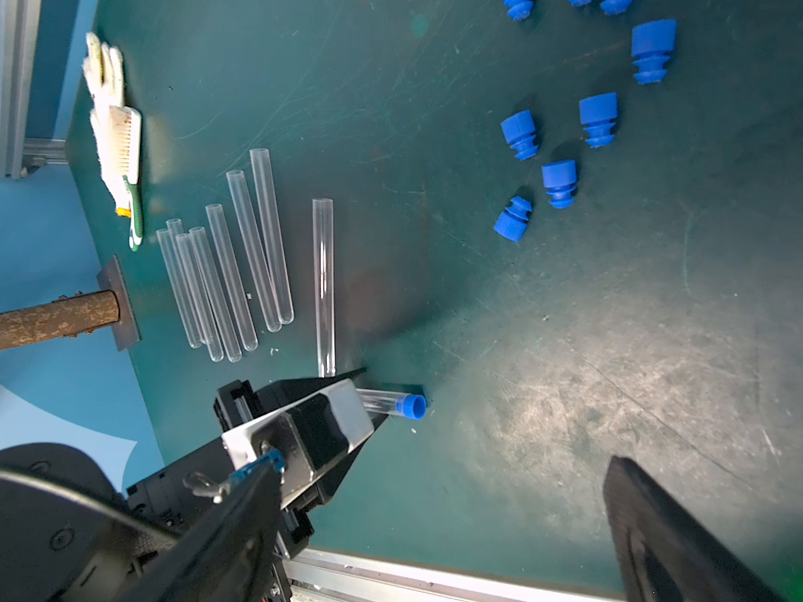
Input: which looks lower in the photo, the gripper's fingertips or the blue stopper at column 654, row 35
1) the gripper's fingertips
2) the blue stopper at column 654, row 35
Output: 1
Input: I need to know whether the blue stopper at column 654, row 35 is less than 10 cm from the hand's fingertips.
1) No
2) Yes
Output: 1
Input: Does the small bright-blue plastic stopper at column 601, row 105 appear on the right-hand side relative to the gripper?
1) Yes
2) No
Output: 1
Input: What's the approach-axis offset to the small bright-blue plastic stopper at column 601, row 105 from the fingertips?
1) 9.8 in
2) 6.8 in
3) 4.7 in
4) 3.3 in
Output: 3
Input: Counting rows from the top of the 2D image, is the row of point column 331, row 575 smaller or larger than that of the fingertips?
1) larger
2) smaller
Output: 1
